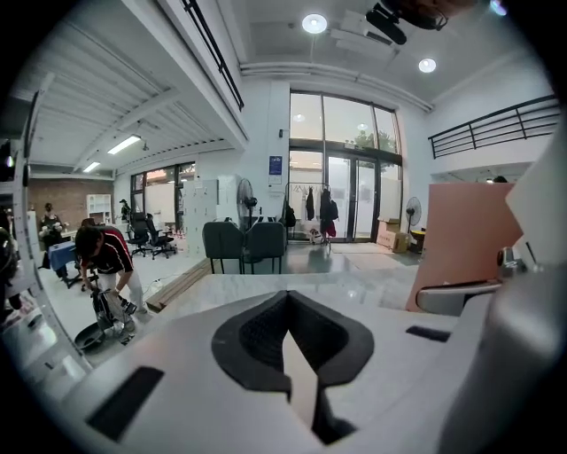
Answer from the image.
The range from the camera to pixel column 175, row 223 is 3428 mm.
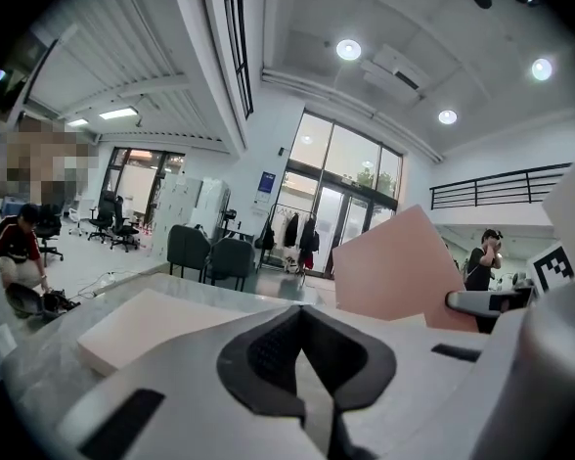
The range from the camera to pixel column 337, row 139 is 3678 mm.
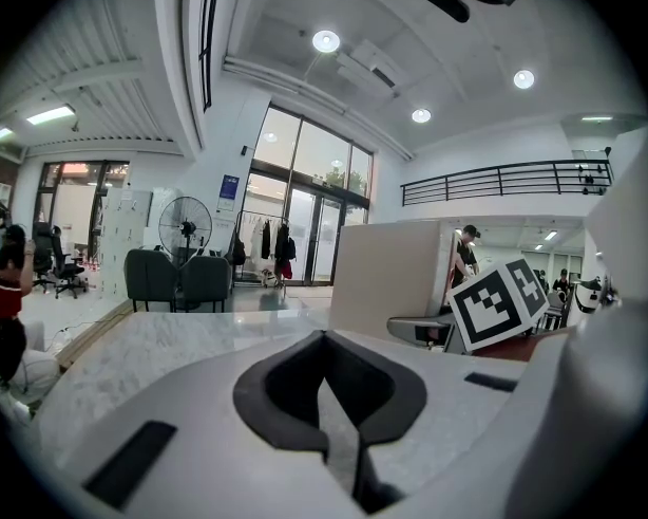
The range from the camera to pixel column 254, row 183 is 3033 mm.
